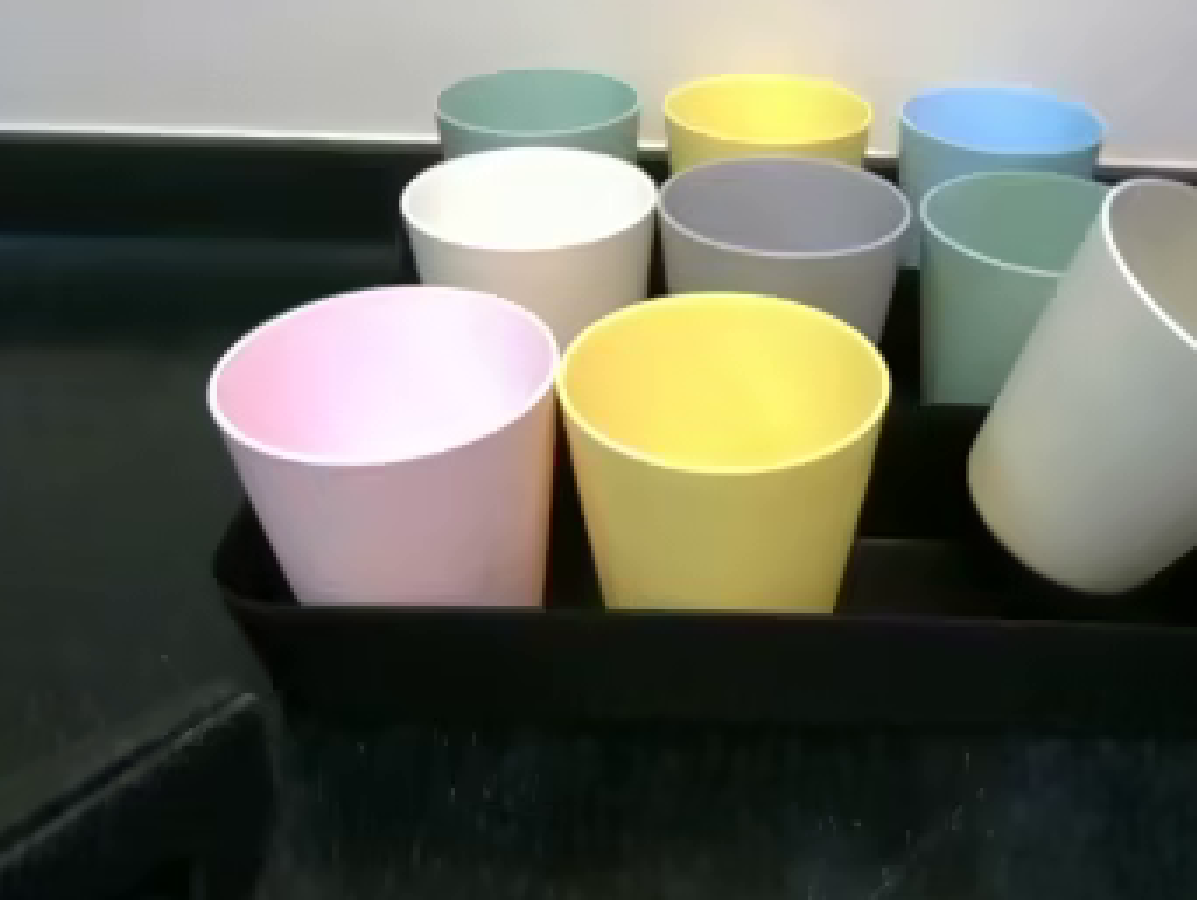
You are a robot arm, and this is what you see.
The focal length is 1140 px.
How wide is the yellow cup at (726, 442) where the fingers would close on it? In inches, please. Approximately 2.6 inches.
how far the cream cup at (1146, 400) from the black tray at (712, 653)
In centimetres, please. Approximately 11.1 centimetres.
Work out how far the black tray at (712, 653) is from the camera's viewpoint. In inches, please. Approximately 10.3 inches.
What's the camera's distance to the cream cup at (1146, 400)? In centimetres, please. Approximately 23.8 centimetres.
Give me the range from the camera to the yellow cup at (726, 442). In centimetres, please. Approximately 30.1 centimetres.
